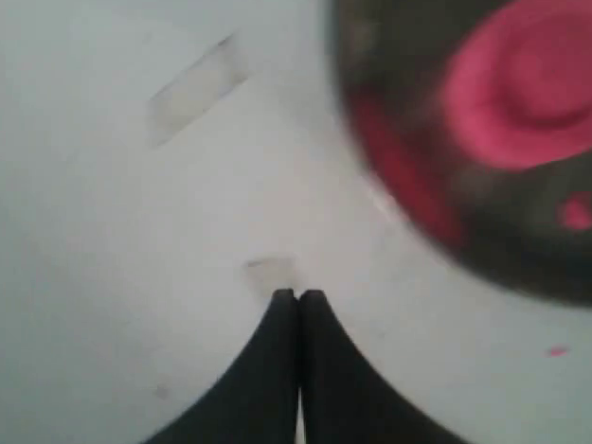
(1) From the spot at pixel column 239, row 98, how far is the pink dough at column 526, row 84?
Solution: around 121 millimeters
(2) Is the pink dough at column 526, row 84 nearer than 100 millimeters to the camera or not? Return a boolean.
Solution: false
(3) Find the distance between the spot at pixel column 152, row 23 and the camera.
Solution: around 214 millimeters
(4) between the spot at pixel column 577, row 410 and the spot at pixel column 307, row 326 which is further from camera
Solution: the spot at pixel column 577, row 410
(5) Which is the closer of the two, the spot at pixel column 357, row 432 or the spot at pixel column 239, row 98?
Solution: the spot at pixel column 357, row 432
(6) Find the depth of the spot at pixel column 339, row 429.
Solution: around 64 millimeters
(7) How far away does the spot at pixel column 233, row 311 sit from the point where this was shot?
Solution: around 225 millimeters
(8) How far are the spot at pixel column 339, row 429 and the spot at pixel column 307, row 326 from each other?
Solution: around 33 millimeters
